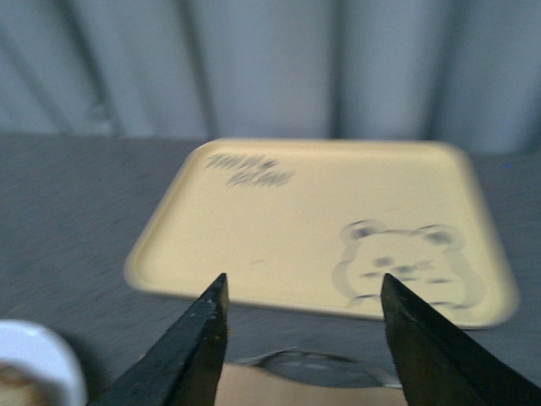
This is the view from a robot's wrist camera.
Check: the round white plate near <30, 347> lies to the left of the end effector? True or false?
true

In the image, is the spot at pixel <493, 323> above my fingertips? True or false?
False.

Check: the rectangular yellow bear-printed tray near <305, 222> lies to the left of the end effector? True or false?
false

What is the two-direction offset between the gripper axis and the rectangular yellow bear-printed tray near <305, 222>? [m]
Move 0.025 m to the right and 0.109 m down.

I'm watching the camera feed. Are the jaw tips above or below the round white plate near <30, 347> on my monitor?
The jaw tips appear above the round white plate near <30, 347> in the frame.

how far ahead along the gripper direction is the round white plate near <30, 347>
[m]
Something like 0.083 m.

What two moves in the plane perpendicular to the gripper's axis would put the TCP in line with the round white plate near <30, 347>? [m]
Aligning the claw with the round white plate near <30, 347> in the gripper frame takes 0.183 m to the left and 0.140 m down.

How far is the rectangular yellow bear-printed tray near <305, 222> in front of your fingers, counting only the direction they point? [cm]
About 20.4 cm.

